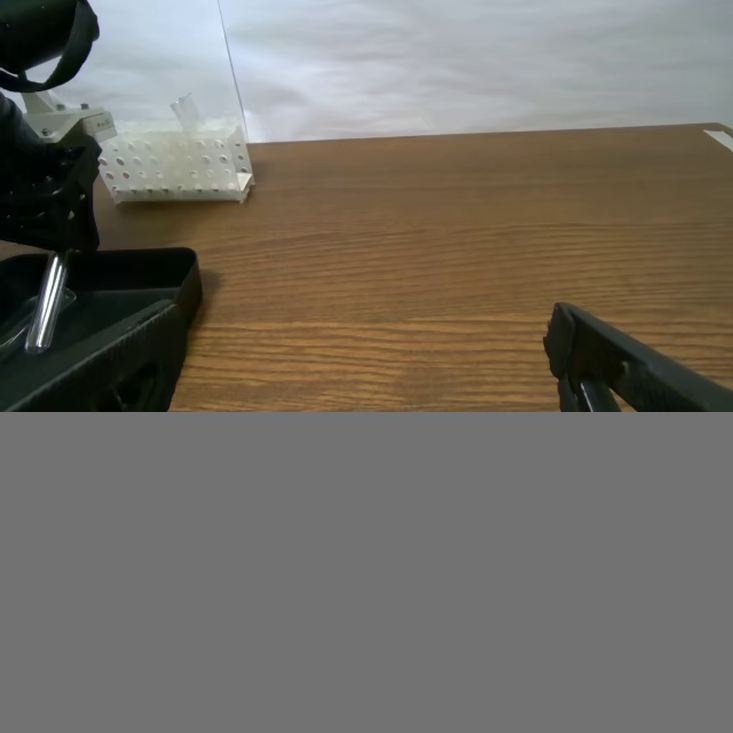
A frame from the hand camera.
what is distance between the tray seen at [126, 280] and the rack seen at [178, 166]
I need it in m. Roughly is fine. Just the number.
0.16
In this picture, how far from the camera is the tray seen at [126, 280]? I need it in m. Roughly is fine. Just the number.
0.35
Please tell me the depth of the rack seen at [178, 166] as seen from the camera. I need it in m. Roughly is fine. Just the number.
0.46
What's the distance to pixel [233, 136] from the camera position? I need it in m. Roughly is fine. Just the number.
0.45
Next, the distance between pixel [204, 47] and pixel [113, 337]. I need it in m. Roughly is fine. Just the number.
0.58
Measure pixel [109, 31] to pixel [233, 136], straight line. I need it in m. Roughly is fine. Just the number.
0.29
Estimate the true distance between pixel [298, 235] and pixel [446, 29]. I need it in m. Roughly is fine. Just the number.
0.37
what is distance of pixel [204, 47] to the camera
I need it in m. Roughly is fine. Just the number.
0.56
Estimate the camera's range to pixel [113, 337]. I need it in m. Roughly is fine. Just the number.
0.08
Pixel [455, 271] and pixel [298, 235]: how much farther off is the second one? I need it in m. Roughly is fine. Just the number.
0.06
